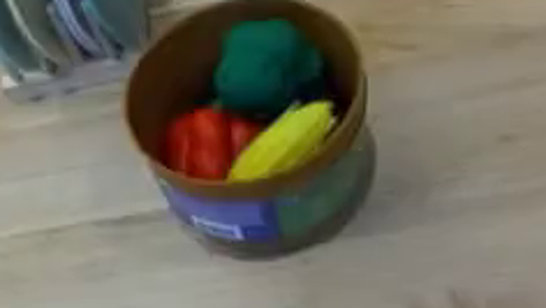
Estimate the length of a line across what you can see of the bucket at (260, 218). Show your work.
True size ≈ 15.7 cm
Edges: (229, 0), (271, 256)
Size in the image = √((271 − 229)² + (256 − 0)²) = 259 px
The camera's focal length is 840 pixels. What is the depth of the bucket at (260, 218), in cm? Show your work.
Depth = focal length × true size / size in the image = 840 × 15.7 / 259 = 50.9 cm
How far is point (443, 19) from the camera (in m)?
0.602
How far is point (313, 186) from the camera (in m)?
0.466
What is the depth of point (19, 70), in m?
0.601
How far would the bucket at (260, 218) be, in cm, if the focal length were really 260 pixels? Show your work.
Depth = focal length × true size / size in the image = 260 × 15.7 / 259 = 15.8 cm
